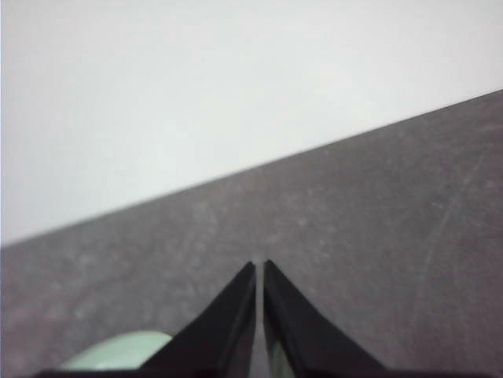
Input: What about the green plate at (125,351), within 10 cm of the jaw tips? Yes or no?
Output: no
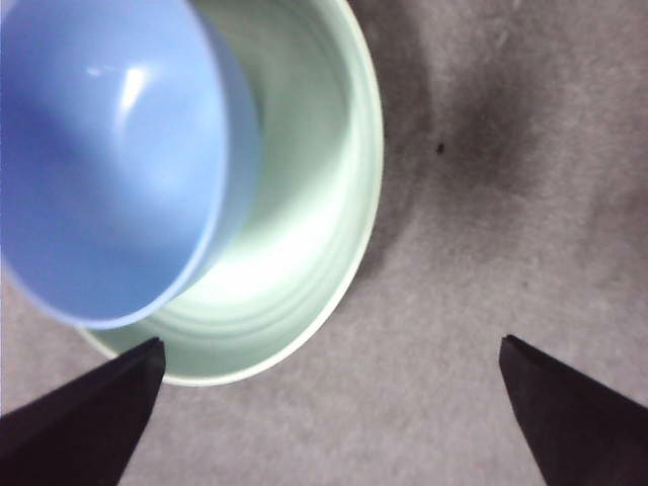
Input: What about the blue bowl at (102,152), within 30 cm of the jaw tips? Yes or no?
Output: yes
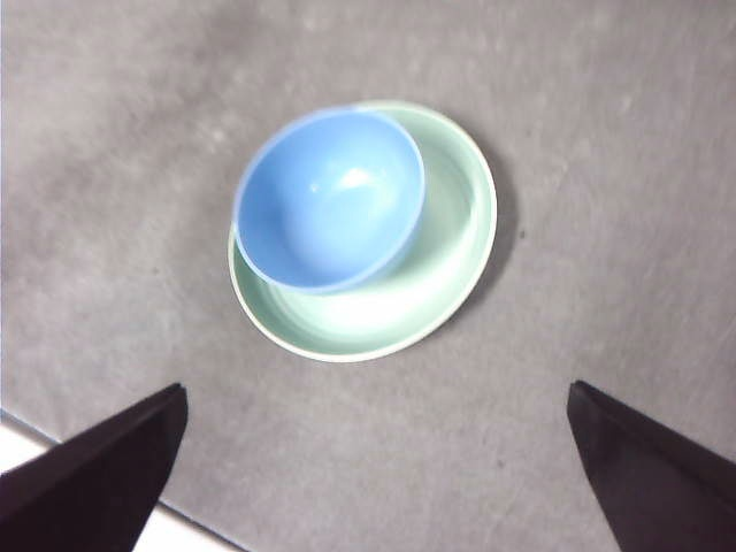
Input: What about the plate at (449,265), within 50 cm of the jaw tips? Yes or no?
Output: yes
